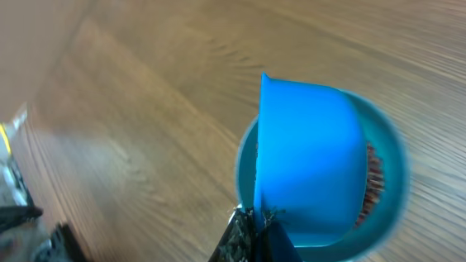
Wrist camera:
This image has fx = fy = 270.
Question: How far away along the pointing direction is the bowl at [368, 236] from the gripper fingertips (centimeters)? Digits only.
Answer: 11.1

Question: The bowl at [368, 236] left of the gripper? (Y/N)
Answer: N

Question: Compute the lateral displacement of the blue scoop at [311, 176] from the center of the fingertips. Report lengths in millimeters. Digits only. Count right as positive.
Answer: 19

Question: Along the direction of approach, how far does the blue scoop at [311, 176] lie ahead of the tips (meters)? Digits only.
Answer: 0.013

